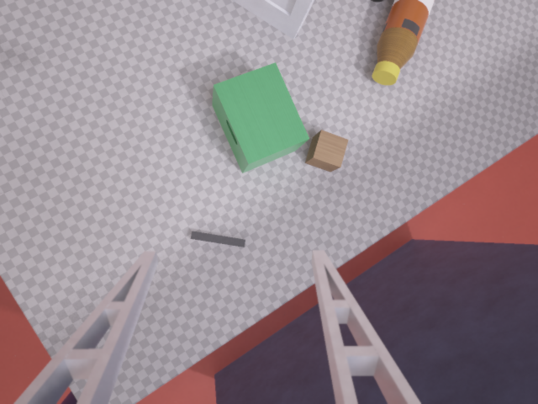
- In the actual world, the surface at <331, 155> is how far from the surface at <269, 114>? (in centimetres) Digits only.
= 8.7
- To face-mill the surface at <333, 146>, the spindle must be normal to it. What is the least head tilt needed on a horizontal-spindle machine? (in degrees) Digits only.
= 90
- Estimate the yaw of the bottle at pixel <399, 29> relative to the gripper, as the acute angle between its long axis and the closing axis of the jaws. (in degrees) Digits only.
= 67
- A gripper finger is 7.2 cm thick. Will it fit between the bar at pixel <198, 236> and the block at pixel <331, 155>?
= Yes
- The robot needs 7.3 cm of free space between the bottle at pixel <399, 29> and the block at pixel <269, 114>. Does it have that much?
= Yes
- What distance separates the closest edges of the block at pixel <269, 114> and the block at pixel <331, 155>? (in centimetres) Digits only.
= 1.6
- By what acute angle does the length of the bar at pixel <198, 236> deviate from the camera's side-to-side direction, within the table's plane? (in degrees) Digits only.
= 9
